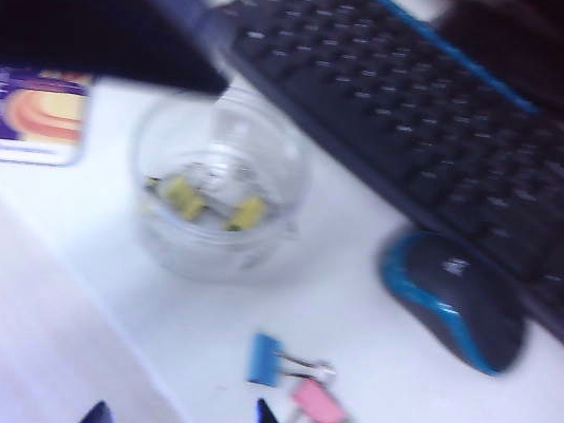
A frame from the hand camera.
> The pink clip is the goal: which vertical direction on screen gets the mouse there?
Down
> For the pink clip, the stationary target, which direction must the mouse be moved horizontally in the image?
Left
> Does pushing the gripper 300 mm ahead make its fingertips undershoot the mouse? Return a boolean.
False
